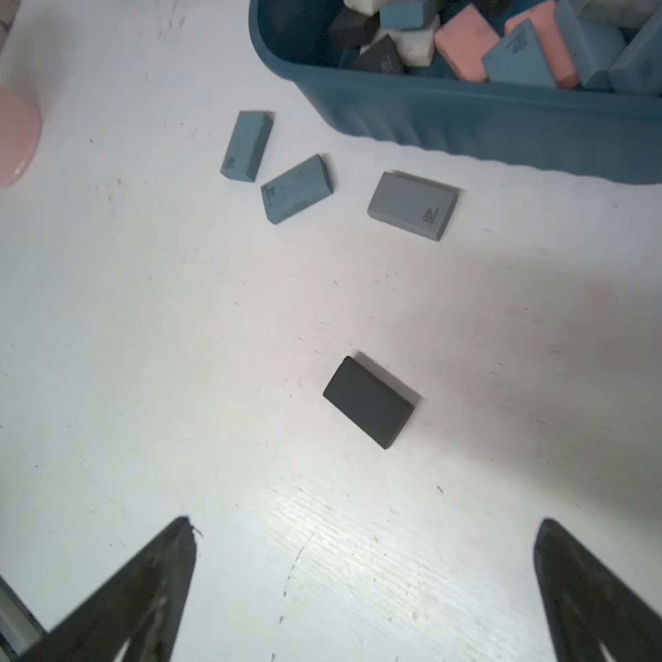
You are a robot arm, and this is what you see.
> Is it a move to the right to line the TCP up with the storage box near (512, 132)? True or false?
true
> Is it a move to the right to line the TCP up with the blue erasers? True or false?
false
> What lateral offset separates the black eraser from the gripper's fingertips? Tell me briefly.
Estimate: 0.5 centimeters right.
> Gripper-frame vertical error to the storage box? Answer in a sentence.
Offset is 8.7 centimeters up.
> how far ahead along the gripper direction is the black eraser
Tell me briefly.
9.5 centimeters in the pointing direction.
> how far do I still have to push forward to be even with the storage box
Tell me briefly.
11.5 centimeters ahead.
